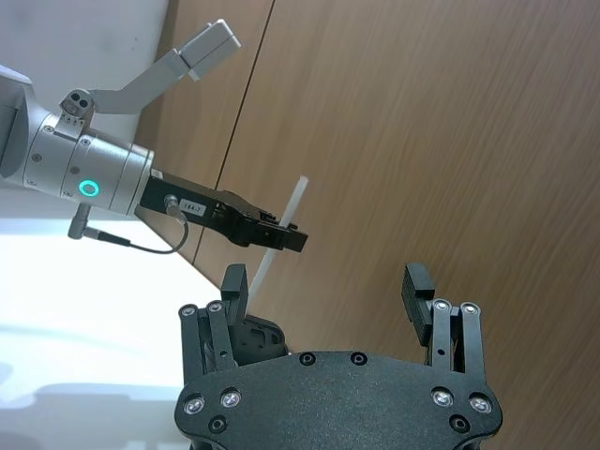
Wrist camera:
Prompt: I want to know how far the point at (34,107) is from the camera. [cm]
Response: 25 centimeters from the camera.

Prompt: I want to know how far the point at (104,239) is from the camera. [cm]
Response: 30 centimeters from the camera.

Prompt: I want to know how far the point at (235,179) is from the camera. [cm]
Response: 69 centimeters from the camera.

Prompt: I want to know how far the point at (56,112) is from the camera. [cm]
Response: 90 centimeters from the camera.

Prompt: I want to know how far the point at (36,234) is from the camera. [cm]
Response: 67 centimeters from the camera.

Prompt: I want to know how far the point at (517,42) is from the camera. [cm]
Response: 40 centimeters from the camera.

